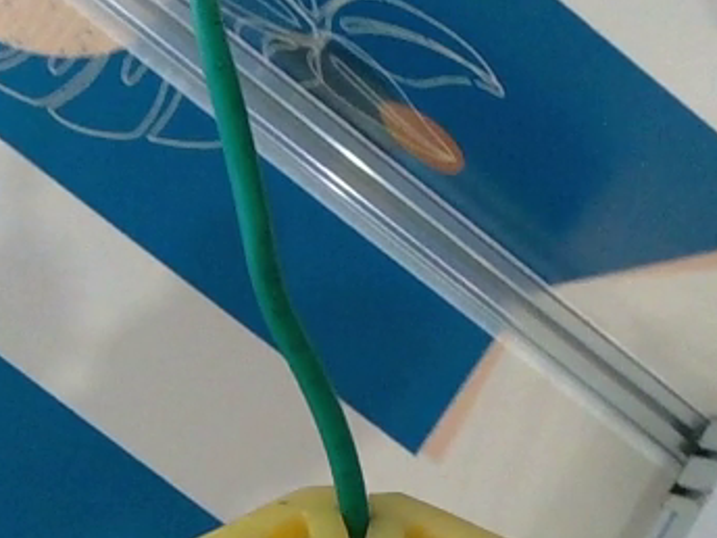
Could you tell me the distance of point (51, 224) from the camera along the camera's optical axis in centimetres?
52.8

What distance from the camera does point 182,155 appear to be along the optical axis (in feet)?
1.800

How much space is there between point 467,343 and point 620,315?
10.8 centimetres

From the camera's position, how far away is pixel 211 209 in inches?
21.59

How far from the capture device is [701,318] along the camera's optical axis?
0.442 metres

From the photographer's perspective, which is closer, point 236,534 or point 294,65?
point 236,534

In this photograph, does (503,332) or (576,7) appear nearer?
(576,7)

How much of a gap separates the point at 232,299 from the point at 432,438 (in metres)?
0.165

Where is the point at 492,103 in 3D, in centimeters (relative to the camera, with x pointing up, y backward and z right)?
(7.9, -39.0, 6.4)

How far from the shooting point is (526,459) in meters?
0.570

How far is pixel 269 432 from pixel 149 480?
0.081 metres

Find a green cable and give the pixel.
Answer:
(246,180)

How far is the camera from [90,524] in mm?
510

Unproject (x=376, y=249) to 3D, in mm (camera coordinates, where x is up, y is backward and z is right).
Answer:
(14, -567, 12)

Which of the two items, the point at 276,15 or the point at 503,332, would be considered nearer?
the point at 276,15

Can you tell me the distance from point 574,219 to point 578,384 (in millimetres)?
177

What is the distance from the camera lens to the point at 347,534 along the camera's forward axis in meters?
0.081

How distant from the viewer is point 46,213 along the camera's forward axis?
528mm
